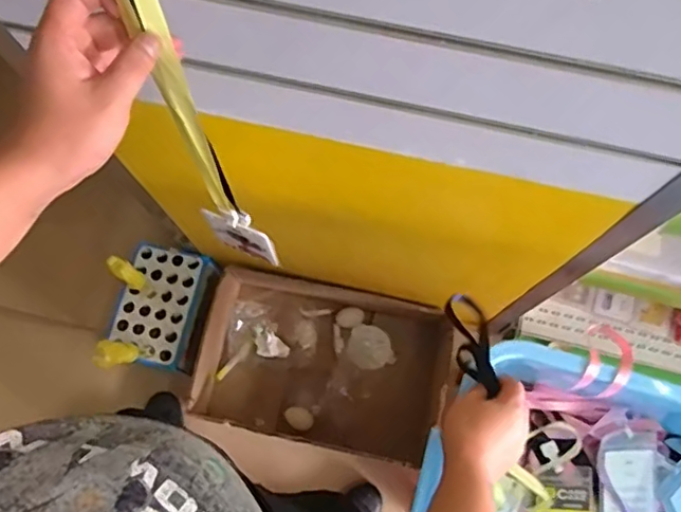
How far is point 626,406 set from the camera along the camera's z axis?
30.81 inches

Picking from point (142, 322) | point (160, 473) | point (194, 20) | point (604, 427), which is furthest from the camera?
point (142, 322)

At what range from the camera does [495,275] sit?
3.315 ft

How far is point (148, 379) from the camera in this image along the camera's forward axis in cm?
139.1

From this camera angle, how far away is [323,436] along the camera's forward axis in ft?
4.414

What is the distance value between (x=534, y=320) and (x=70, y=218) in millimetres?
1052

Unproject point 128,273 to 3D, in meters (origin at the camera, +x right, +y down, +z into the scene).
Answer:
(-0.394, 0.032, 1.131)

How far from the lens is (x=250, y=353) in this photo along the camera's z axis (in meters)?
1.382

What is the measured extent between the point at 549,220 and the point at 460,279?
0.271m

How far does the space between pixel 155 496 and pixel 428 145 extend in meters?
0.417

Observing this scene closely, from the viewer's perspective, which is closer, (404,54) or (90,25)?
(90,25)

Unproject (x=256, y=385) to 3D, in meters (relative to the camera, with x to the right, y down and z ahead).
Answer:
(-0.189, 0.291, 1.365)

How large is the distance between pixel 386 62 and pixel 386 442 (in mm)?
1001

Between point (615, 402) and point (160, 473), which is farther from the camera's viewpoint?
point (615, 402)

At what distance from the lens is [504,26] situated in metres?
0.422

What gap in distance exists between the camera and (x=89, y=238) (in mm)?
1410

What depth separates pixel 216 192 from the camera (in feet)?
2.060

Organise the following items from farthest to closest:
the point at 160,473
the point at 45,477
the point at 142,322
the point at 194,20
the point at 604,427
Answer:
the point at 142,322
the point at 604,427
the point at 194,20
the point at 160,473
the point at 45,477

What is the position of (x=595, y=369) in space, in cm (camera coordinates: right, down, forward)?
(28.2, 12.6, 67.1)

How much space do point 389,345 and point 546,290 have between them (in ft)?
1.607

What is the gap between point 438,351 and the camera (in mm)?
1347

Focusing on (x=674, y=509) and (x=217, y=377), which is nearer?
(x=674, y=509)

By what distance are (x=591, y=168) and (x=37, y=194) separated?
0.472 m
